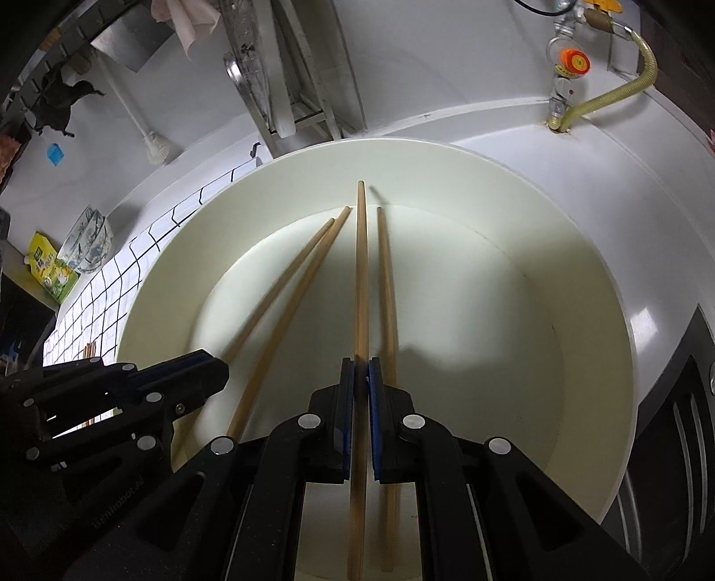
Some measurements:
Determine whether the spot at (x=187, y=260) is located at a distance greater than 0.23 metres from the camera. No.
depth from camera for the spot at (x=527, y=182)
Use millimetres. 119 millimetres.
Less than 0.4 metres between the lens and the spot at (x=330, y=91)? Yes.
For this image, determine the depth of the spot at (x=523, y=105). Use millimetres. 236 millimetres.
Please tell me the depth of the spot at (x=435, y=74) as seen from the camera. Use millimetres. 197 millimetres.
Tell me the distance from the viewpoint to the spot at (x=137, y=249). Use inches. 11.1 inches.
